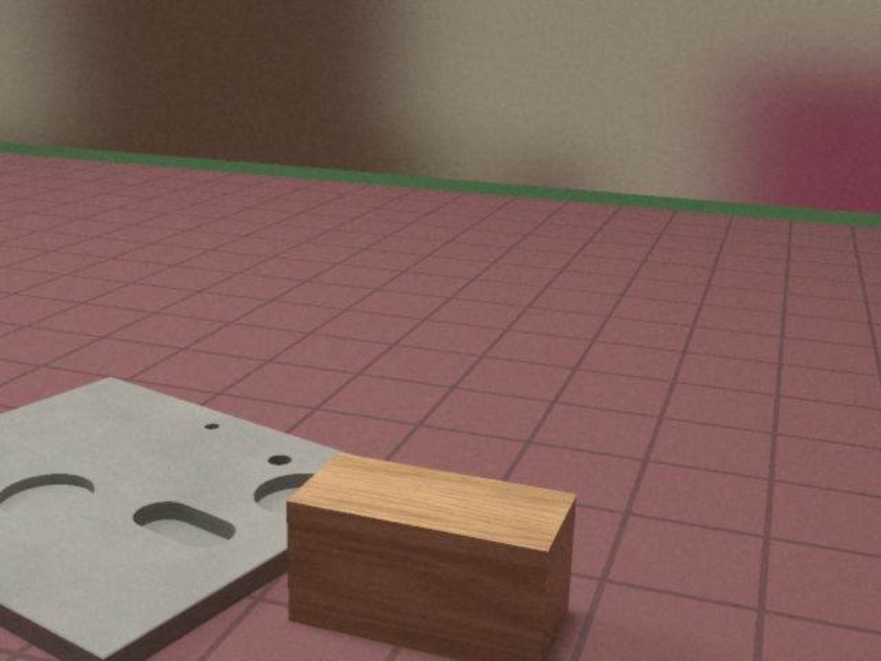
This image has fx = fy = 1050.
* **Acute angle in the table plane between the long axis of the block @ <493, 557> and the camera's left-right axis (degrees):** 19
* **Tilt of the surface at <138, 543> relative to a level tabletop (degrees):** 0
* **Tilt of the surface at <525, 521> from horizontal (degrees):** 0
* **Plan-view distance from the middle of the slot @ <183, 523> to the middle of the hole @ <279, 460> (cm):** 7
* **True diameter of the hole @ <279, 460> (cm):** 1
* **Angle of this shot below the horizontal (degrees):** 18
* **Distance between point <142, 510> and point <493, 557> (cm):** 17
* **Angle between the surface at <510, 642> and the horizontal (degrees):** 90
